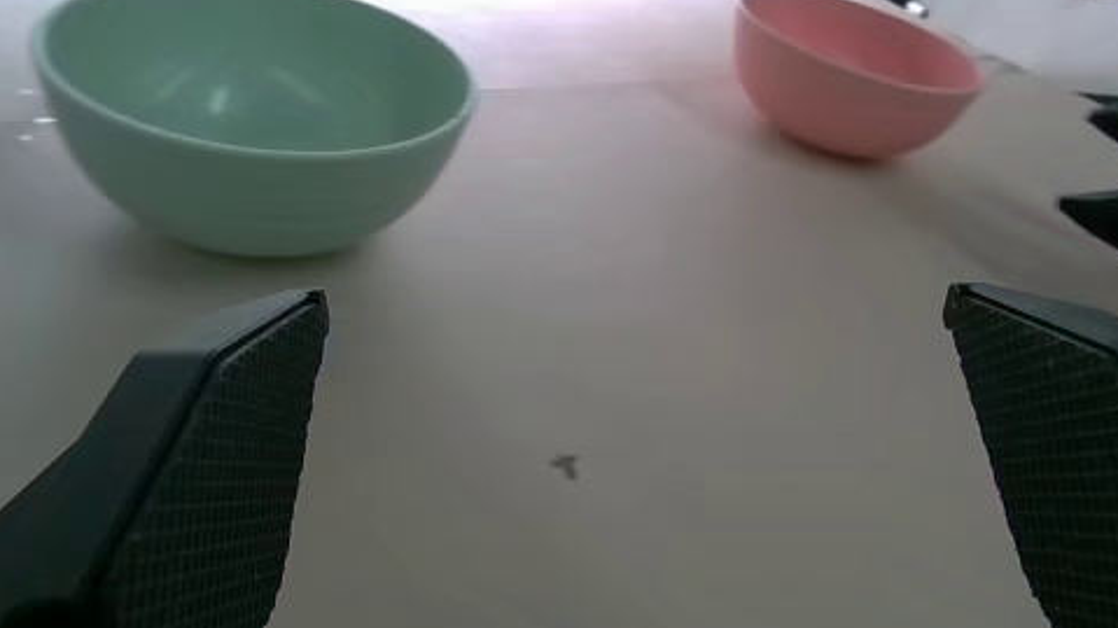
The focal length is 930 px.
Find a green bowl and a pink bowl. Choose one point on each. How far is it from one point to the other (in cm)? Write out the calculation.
Green bowl: at (262, 117), depth ≈ 32.5 cm
Pink bowl: at (853, 80), depth ≈ 42.4 cm
Difference in the image plane ≈ 24.3 cm
Depth difference = 42.4 − 32.5 = 9.9 cm
Distance = √(difference in the image plane² + depth difference²) = √(24.3² + 9.9²) = 26.2 cm
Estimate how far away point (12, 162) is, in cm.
29.6
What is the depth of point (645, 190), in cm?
37.5
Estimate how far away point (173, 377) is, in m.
0.074
